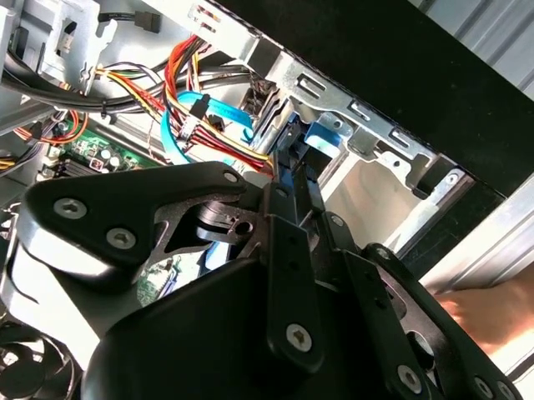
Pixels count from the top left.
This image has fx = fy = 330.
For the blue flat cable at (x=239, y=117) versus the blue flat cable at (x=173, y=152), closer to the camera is the blue flat cable at (x=173, y=152).
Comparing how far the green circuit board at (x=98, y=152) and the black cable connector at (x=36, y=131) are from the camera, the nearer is the black cable connector.
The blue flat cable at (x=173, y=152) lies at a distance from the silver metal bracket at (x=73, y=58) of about 0.14 meters.
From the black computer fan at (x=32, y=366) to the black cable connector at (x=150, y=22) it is 0.34 meters.
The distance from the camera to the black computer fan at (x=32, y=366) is 0.32 meters.
